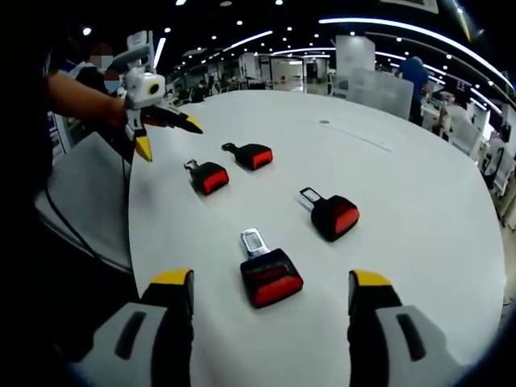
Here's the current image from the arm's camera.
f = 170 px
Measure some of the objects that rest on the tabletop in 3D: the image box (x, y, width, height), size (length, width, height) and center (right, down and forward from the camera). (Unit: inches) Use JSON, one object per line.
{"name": "black red seatbelt buckle", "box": [240, 229, 64, 79], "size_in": [3.7, 1.9, 1.1], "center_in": [0.0, 2.7, 6.4]}
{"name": "black red seatbelt buckle", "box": [300, 188, 60, 54], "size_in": [2.8, 1.9, 1.1], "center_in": [3.4, 0.9, 7.8]}

